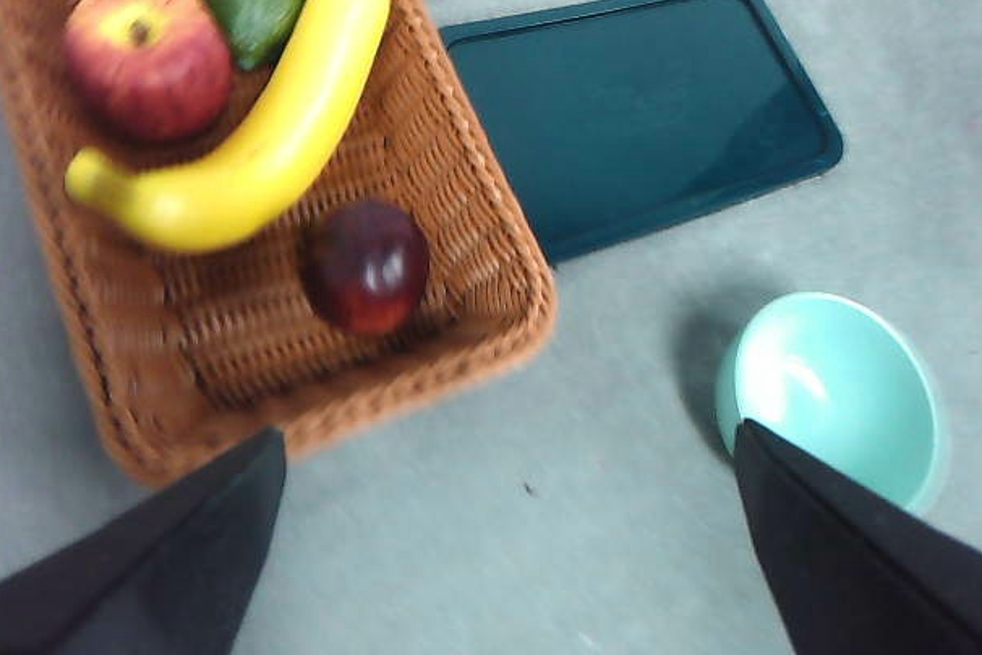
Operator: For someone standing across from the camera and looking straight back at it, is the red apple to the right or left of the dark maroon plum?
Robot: right
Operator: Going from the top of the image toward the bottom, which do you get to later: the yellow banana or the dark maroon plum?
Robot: the dark maroon plum
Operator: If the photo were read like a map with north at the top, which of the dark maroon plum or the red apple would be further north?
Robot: the red apple
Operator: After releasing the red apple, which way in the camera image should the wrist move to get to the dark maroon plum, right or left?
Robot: right
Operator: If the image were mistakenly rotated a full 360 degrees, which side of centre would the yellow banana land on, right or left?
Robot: left
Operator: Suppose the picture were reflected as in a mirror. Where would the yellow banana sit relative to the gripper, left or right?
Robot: right
